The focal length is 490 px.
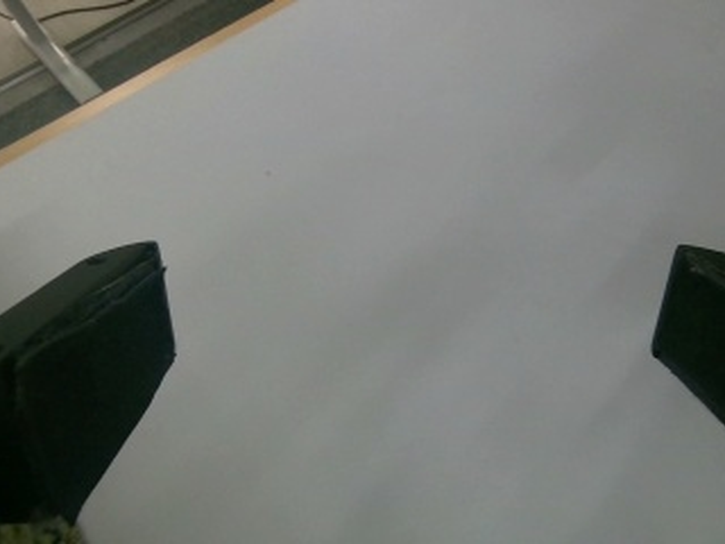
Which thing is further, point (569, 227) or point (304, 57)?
point (304, 57)

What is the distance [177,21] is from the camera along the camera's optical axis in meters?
1.518

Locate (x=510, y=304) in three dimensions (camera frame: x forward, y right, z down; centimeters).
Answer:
(24.6, 7.5, 1.7)

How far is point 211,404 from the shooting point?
23.3cm

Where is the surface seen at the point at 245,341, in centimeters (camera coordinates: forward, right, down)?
(24.8, -5.8, 3.4)

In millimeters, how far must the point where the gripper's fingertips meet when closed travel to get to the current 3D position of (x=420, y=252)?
156

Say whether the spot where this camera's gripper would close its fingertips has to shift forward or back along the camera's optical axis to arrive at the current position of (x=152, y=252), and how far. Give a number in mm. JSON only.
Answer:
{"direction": "back", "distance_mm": 25}

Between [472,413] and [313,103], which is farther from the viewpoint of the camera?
[313,103]

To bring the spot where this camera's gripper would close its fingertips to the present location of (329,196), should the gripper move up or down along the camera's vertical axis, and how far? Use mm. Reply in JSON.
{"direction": "up", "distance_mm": 47}

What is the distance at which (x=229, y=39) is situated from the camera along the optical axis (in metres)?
0.368

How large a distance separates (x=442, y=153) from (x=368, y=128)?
52mm

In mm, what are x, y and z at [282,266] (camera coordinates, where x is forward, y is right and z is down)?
(268, -43, -3)

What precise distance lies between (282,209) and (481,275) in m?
0.120

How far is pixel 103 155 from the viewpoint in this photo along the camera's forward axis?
0.319 meters

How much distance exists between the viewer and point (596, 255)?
0.838 ft

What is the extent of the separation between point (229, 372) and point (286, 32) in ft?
0.857

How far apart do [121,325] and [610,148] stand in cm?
29.8

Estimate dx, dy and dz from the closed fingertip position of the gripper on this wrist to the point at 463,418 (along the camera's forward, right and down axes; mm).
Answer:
(109, 32, 64)

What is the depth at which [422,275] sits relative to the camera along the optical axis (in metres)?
0.259

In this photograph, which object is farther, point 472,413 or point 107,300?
point 472,413

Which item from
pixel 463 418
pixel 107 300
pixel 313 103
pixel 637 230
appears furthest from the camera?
pixel 313 103

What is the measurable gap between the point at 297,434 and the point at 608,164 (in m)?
0.231

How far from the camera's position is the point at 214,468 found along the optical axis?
0.218 meters

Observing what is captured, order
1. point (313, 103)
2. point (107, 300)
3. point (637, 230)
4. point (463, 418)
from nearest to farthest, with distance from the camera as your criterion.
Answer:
point (107, 300), point (463, 418), point (637, 230), point (313, 103)

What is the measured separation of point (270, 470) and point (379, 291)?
0.100 meters

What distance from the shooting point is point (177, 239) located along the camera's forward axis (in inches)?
11.12

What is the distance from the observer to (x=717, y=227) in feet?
0.844
